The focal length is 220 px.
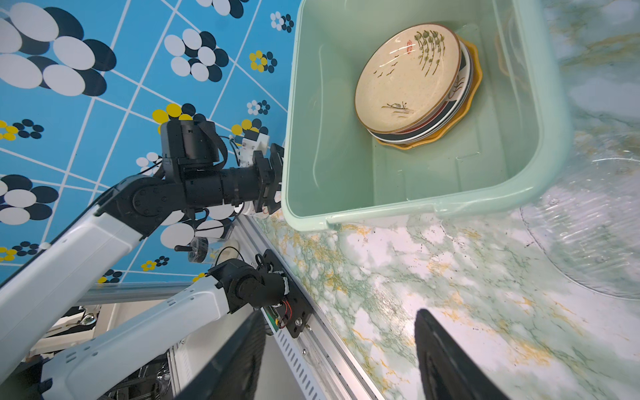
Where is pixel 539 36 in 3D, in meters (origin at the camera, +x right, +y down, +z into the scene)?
(0.131, -0.095, 0.141)

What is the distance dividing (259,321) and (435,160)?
1.116ft

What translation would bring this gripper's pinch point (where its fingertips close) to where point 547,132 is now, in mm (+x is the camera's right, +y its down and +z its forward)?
(123, -85, 33)

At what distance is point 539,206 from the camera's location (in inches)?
10.65

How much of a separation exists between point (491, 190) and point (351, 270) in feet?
0.971

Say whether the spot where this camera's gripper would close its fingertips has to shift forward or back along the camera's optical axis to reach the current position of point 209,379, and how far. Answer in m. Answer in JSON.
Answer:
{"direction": "back", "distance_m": 0.034}

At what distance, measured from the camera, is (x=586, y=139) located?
259 millimetres

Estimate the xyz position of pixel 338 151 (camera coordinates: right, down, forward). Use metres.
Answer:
(0.010, -0.067, 0.364)

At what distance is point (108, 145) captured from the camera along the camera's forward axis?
45.5 centimetres

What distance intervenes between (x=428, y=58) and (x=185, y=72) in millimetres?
496

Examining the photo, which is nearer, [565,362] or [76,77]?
[565,362]

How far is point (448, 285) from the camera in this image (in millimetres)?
307

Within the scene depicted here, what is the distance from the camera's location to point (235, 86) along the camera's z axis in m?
0.565

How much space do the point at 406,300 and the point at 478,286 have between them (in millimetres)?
97

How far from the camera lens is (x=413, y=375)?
1.004 ft

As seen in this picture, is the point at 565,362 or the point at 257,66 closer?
the point at 565,362

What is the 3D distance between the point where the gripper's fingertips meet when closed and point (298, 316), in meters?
0.389

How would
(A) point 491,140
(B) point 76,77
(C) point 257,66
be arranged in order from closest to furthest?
(A) point 491,140, (B) point 76,77, (C) point 257,66

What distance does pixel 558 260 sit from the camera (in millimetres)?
250

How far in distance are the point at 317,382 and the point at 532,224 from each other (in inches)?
15.71

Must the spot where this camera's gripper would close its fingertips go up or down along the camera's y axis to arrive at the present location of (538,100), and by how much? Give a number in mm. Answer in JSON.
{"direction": "up", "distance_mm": 104}

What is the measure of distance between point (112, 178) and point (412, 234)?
2.048 ft

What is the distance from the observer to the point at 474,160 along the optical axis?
320mm

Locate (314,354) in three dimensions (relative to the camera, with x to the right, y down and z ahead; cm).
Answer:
(-3.2, 26.9, 40.4)

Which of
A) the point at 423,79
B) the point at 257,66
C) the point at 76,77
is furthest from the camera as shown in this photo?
the point at 257,66

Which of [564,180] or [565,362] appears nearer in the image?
[565,362]

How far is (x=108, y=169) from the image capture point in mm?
472
